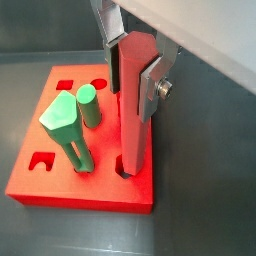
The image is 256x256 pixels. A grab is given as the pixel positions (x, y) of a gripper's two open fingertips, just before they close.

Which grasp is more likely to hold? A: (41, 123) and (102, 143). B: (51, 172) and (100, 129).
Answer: A

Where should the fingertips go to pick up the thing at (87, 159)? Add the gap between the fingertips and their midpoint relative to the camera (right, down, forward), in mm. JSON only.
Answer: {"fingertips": [[44, 152], [92, 116]], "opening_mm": 66, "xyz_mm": [-68, 5, 193]}

